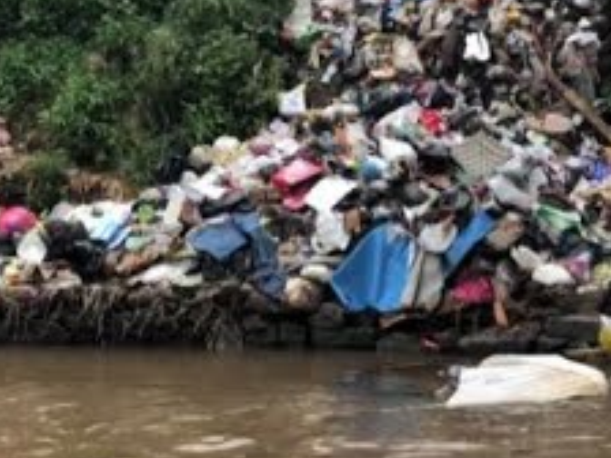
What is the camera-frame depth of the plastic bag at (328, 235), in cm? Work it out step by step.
Edge pixels: (330, 211), (330, 254)
Actual size parallel to the image plane ~ 28.1 cm
Apparent size = 254 - 211 = 43 px
Focal length ~ 1150 px
Distance = focal length * actual size / apparent size = 1150 * 28.1 / 43 = 751.5 cm
